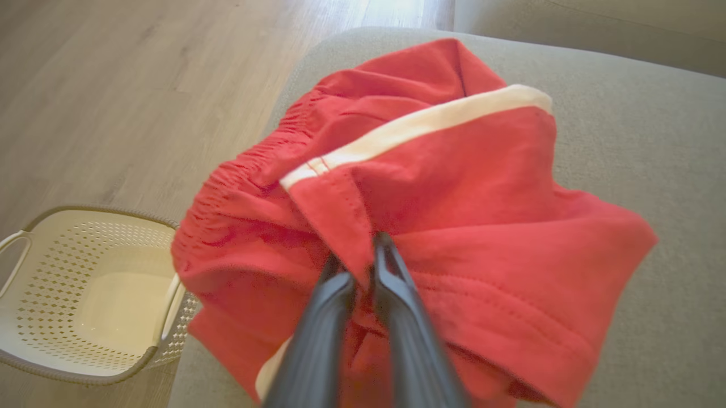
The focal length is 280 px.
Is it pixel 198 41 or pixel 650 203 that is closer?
pixel 650 203

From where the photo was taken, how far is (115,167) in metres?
0.672

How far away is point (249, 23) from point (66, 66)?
584mm

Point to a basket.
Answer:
(51, 272)

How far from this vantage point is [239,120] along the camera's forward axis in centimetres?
72.3

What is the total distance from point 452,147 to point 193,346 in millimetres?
203

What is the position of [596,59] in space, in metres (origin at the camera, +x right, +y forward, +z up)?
(0.219, 0.249, 0.147)

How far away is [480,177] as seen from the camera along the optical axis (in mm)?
116

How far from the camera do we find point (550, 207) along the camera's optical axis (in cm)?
11.6

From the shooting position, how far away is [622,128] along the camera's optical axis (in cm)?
21.0

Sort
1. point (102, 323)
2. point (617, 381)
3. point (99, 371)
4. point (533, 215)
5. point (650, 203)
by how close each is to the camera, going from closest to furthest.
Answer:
point (533, 215) < point (617, 381) < point (650, 203) < point (99, 371) < point (102, 323)

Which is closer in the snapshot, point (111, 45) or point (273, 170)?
point (273, 170)

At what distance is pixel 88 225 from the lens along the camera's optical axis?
47.9 centimetres

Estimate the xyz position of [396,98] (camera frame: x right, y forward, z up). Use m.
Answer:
(0.016, 0.138, 0.059)

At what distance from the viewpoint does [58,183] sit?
2.152 ft

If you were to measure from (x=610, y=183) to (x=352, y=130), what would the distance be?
0.617 feet

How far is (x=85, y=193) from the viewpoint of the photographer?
64.7cm

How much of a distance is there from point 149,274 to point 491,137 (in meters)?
0.664
